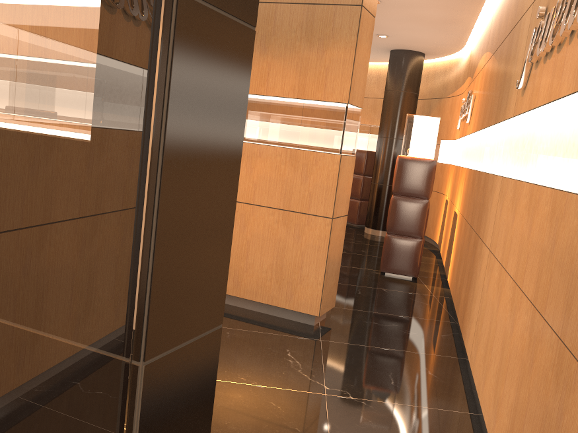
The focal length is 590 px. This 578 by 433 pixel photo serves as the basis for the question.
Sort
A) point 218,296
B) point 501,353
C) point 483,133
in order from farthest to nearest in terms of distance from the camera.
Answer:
1. point 483,133
2. point 501,353
3. point 218,296

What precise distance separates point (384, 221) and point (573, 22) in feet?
27.0

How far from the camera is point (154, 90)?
52.3 inches

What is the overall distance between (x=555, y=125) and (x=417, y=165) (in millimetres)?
4399

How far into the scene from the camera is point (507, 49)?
4.81 m

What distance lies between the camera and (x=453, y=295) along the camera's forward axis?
603 cm

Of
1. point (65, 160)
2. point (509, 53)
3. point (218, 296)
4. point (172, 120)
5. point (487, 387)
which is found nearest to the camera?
point (65, 160)

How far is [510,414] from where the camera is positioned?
8.76 ft

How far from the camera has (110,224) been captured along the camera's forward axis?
1218 mm

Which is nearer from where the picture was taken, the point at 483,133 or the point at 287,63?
the point at 287,63

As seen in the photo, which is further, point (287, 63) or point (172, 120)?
point (287, 63)

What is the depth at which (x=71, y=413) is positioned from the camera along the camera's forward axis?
1.17 m

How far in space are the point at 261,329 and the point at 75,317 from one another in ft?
11.8

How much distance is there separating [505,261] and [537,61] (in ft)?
3.84

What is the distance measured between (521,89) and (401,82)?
6.84 metres

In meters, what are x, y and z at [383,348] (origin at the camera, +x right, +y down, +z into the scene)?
(0.74, 1.04, 4.57)

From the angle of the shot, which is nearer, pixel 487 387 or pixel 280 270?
pixel 487 387

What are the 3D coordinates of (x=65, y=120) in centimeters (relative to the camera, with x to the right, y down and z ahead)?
(-38, -17, 101)

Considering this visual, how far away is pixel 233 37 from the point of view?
1561 mm

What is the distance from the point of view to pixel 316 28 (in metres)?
4.68

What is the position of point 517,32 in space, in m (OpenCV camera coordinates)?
(1.70, -1.37, 4.39)

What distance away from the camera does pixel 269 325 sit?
4781 mm

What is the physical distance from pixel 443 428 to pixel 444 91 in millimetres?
8216
